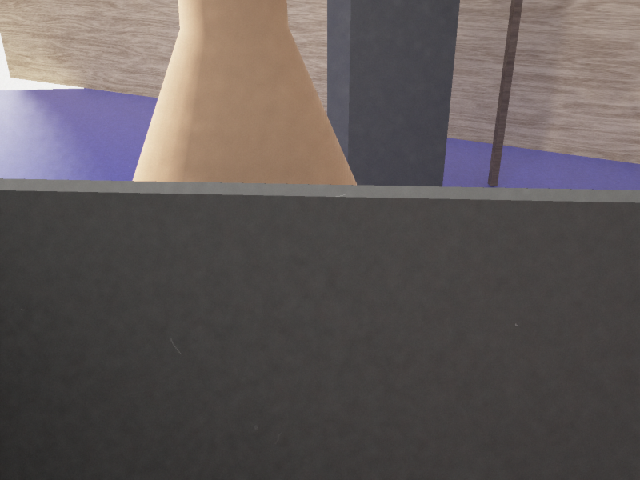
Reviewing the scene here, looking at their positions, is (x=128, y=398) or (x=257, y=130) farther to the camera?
(x=257, y=130)

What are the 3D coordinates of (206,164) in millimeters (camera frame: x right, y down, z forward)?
(-31, -21, 164)

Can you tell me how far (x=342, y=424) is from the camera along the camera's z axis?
0.12 m

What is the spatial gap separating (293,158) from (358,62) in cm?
168.8

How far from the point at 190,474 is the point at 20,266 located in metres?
0.06

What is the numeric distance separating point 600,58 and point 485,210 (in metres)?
3.02

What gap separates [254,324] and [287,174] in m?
0.07

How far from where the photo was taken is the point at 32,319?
0.373 ft

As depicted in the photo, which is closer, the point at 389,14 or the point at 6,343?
the point at 6,343

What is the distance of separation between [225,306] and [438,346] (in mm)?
41

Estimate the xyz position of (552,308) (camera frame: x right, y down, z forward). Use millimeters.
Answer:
(42, 12, 106)

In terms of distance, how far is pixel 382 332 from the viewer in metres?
0.11

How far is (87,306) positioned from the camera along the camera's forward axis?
112 millimetres

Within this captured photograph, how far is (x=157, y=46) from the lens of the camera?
3.94 m

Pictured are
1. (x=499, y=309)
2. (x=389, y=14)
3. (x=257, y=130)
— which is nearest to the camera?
(x=499, y=309)

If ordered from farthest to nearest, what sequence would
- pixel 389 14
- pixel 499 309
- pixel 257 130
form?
pixel 389 14
pixel 257 130
pixel 499 309

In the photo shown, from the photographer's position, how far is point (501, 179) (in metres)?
2.62

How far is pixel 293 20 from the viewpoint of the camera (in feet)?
11.10

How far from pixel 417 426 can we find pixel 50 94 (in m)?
4.66

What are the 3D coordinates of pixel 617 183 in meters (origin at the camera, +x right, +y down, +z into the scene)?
(1.294, -0.246, 2.566)

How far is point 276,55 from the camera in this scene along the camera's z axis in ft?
0.55

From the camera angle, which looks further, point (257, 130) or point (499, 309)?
point (257, 130)

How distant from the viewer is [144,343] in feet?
0.38
